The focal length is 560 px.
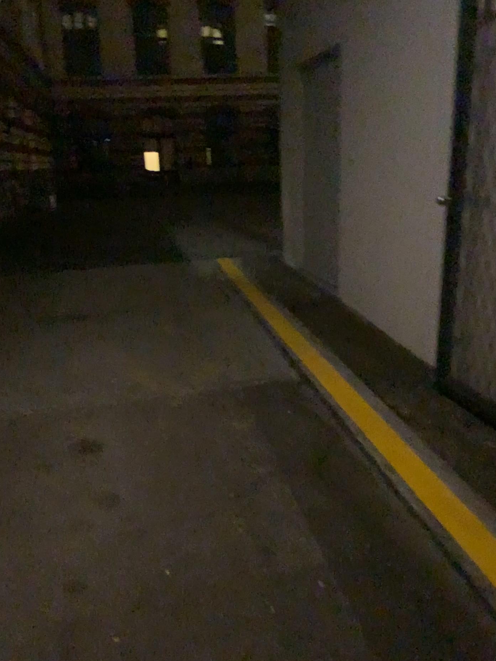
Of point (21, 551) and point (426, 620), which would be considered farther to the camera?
point (21, 551)

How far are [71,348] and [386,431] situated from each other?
2.61 meters

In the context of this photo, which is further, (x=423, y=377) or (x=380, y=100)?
(x=380, y=100)

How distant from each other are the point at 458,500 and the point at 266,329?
8.09 ft

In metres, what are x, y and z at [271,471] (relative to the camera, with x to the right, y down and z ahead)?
(0.11, 0.67, 2.70)

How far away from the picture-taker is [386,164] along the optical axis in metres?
4.03

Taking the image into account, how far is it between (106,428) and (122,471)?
1.59 ft

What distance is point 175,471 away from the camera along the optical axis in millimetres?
2727

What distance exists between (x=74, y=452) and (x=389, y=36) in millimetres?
3347

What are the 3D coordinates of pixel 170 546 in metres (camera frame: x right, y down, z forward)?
(-0.30, 0.84, 2.21)

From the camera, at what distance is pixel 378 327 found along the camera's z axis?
4362 mm

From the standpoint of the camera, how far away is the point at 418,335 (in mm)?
3734

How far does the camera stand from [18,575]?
209 cm

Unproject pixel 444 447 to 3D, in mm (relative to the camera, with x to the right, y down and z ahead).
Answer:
(949, 562, 2726)

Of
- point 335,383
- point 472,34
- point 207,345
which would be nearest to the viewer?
point 472,34

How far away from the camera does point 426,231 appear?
3.56 m

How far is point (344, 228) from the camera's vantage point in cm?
496

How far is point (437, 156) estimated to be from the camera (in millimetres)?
3342

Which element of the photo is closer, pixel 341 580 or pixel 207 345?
pixel 341 580

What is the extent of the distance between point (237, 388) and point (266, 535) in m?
1.44

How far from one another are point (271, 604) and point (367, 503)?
0.71 metres

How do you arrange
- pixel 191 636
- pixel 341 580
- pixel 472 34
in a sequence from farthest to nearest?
pixel 472 34
pixel 341 580
pixel 191 636

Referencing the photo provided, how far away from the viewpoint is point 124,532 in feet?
7.53
